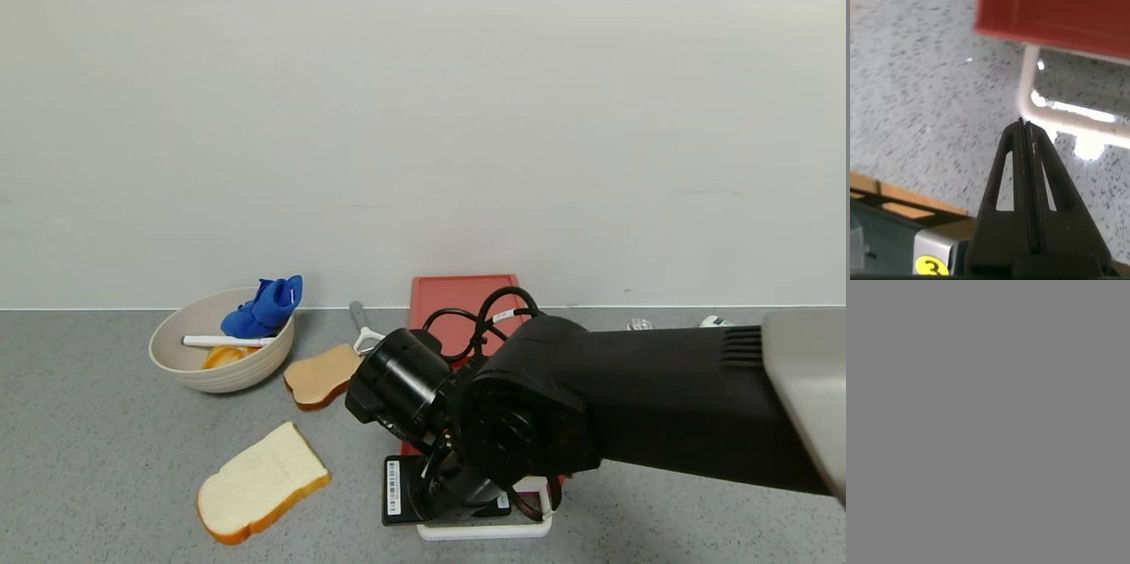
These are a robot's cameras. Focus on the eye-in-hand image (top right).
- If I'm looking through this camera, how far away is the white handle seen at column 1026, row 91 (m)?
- The camera is 0.152 metres from the white handle seen at column 1026, row 91.
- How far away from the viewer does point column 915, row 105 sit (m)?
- 0.221 metres, roughly.
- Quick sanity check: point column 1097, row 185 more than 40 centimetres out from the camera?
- no
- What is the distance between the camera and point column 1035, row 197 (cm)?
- 8.6 centimetres or so.
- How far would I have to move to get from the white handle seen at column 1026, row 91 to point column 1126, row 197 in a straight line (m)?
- Just about 0.123 metres.
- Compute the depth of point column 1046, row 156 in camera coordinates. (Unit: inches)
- Looks like 4.3 inches.
